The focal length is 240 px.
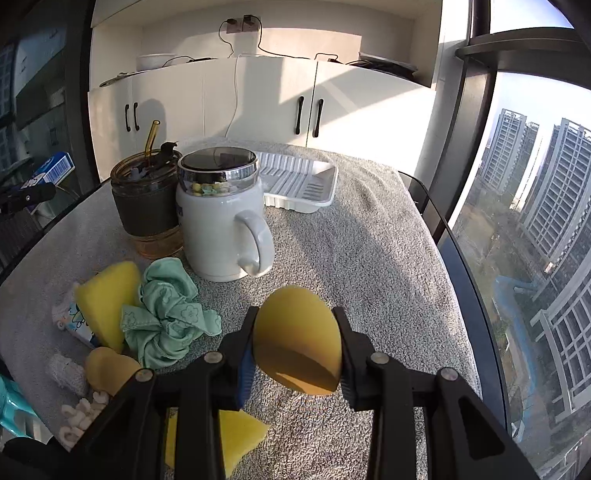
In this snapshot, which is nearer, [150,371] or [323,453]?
[150,371]

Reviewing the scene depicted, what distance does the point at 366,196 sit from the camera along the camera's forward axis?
0.435 meters

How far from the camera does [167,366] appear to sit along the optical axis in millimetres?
156

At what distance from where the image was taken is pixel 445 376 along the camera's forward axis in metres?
0.059

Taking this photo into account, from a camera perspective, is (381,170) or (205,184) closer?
(205,184)

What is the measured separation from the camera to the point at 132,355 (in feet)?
0.500

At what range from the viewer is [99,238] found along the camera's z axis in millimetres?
266

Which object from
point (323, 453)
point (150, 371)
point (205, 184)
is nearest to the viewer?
point (150, 371)

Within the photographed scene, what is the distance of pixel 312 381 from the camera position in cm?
8.0

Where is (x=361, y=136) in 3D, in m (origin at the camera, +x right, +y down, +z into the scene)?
(0.212, -0.338, 0.702)

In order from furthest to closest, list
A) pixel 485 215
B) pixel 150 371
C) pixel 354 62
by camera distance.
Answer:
pixel 354 62 → pixel 485 215 → pixel 150 371

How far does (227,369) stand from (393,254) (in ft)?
0.941

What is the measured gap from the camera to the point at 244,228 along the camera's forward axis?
20.9 centimetres

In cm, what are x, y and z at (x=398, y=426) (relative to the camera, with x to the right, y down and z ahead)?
(2.7, 4.8, 4.3)

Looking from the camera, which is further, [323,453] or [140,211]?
[140,211]

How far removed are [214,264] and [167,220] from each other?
0.239ft

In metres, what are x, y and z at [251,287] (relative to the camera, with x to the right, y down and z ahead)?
(-0.045, 0.048, 0.238)

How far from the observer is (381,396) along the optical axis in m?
0.058

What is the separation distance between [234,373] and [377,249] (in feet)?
0.913

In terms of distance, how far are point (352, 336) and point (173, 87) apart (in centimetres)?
98.5

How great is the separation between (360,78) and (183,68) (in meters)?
0.617

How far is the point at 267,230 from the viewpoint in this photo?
19.3cm

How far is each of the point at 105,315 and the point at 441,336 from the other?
31.9 cm
